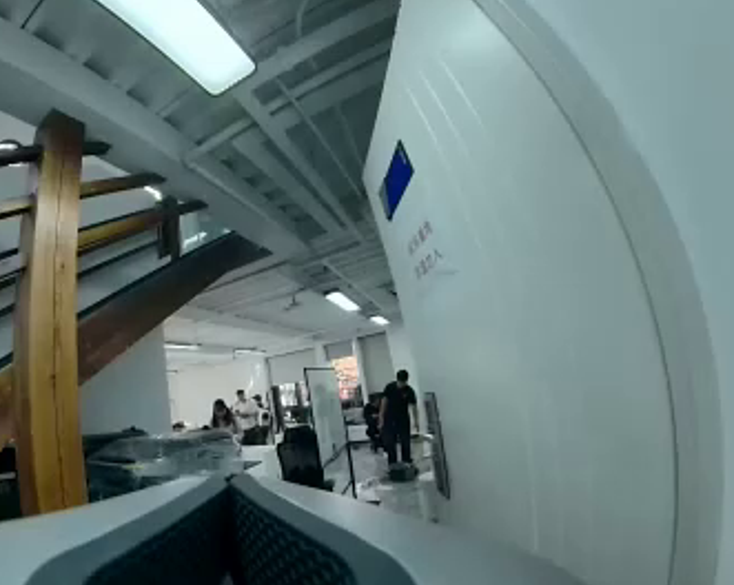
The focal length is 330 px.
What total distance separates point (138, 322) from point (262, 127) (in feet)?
3.33

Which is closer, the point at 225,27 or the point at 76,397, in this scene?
the point at 76,397

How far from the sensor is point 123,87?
44.26 inches

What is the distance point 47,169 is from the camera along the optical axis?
75.9 centimetres

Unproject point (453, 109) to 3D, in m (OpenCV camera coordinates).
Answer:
(0.203, -0.385, 0.721)

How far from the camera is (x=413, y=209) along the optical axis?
1046 millimetres

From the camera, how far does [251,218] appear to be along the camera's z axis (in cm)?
214.0

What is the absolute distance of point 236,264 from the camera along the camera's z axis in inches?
84.26

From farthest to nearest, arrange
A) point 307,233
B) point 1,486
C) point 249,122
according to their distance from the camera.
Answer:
point 307,233, point 249,122, point 1,486

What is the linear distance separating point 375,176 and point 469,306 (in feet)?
2.18

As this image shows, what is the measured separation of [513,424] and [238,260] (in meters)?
1.96

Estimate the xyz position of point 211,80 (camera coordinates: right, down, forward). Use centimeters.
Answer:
(-47.5, -75.3, 98.3)

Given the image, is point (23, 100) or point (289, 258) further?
point (289, 258)

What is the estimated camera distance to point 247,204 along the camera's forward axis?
6.478ft

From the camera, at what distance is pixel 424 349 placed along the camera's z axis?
116.3cm

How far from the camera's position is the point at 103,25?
0.84 metres

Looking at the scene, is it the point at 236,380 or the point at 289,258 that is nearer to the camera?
the point at 289,258

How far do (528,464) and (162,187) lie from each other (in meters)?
1.88

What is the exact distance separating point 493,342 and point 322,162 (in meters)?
1.43

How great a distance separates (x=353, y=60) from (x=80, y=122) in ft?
3.70

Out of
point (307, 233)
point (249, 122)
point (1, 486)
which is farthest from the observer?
point (307, 233)

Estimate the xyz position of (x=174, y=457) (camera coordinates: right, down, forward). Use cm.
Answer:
(-75.4, 70.0, 113.1)

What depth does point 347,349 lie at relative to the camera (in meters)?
5.89
